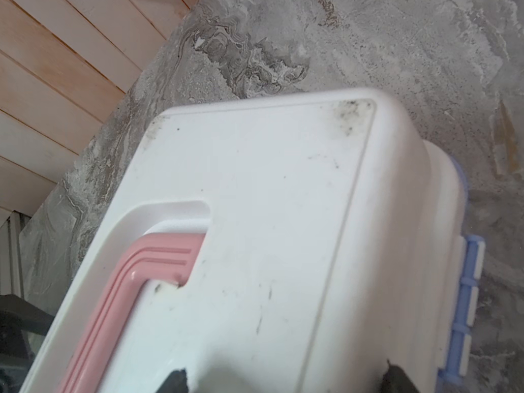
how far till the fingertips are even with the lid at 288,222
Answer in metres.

About 0.025 metres along the axis.

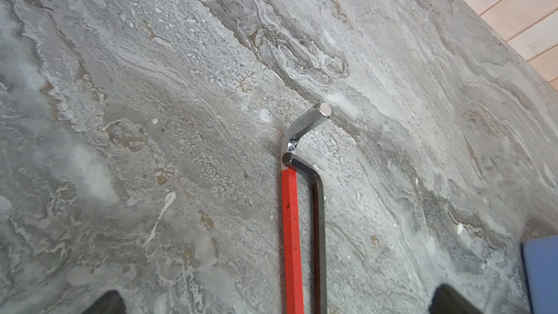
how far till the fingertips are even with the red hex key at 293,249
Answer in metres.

About 0.079 metres along the axis.

